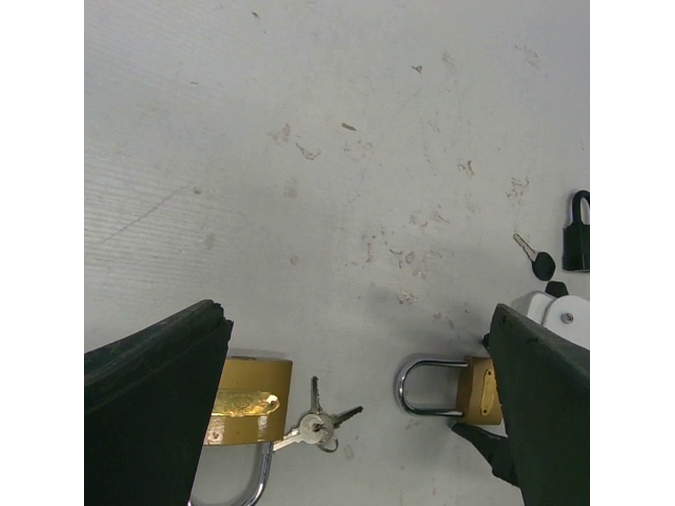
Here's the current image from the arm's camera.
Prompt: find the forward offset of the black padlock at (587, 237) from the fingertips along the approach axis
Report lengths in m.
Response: 0.233

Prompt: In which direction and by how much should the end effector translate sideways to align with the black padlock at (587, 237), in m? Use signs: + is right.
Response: +0.225

